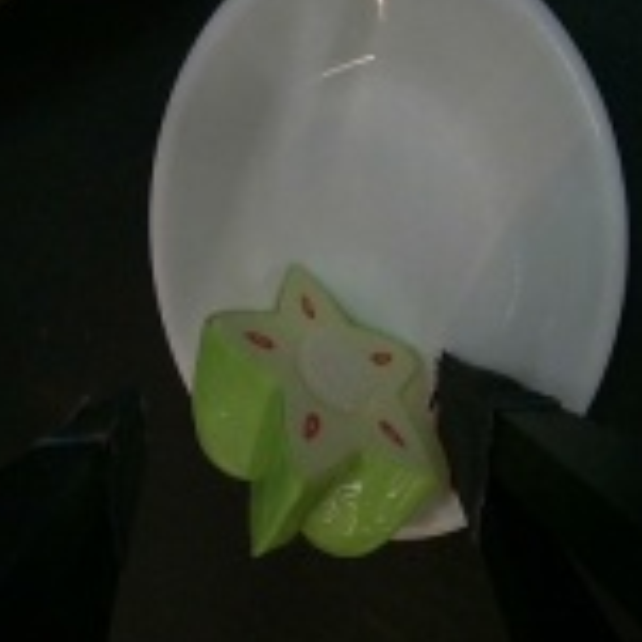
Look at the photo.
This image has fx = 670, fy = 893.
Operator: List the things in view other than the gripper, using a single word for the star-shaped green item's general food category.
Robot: Fruit
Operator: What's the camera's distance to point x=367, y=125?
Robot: 147 millimetres.
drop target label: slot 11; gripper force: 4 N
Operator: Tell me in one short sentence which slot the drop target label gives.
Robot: The drop target label gives slot 11.
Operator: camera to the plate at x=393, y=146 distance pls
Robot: 147 millimetres.
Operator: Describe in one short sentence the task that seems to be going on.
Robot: The gripper seems to be picking up or placing a toy star fruit at the edge of a white plate.
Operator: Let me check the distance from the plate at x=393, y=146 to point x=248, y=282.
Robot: 40 millimetres.
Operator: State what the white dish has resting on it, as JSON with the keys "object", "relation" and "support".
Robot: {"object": "green star-shaped fruit piece", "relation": "on", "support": "white dish"}
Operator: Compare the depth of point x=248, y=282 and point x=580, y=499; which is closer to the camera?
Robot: Point x=580, y=499.
